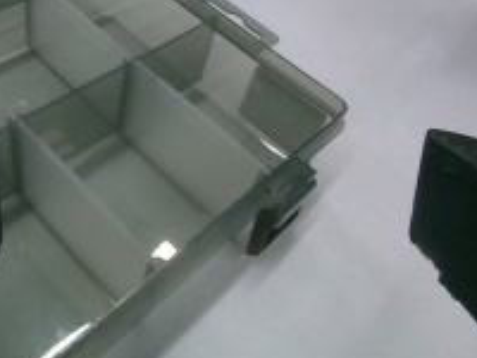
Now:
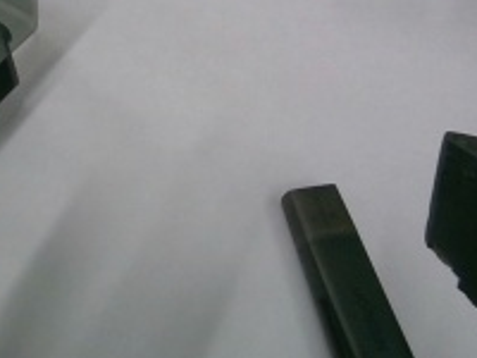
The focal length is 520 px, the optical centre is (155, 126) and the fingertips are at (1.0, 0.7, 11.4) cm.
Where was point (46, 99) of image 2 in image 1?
[310, 231]
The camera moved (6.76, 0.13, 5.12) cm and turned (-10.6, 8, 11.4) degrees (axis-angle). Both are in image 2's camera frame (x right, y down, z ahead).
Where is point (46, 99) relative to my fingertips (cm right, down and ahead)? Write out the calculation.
Match in image 1: (310, 231)
Lens distortion: small
Corrected for the turn = (310, 231) rotated by (10.6, -8, -11.4) degrees = (240, 108)
Disparity in x = 240 − 46 = 194 px
Pixels from centre = 240 − 155 = 85 px
Depth = (focal length × move right − pixels from centre × move ahead) / disparity = (520 × 6.76 − 85 × 5.12) / 194 = (3515.2 − 435.2) / 194 = 3080 / 194 = 15.9 cm
Right of the camera = (x − centre x) × depth / focal length = (46 − 155) × 15.9 / 520 = -3.3 cm
Down from the camera = (y − centre y) × depth / focal length = (99 − 126) × 15.9 / 520 = -0.8 cm
Offset = (right, down, depth) − fingertips = (-3.3, -0.8, 15.9) − (1.0, 0.7, 11.4) = (-4.3, -1.5, 4.5) cm
If I closed now, would that point be between the fingertips? no
